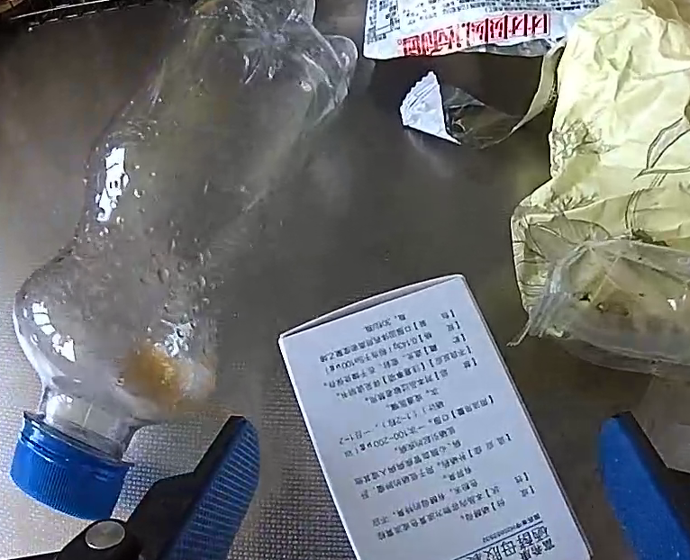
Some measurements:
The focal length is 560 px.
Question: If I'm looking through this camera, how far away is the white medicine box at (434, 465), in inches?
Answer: About 4.1 inches.

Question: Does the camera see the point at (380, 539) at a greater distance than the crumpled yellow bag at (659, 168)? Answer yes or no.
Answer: No.

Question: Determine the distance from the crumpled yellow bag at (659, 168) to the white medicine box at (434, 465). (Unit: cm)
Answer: About 9.9 centimetres.

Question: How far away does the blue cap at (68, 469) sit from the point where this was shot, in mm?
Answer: About 113 millimetres.

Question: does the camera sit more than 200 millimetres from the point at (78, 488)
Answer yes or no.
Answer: No.

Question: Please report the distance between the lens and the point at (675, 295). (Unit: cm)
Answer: About 13.3 centimetres.

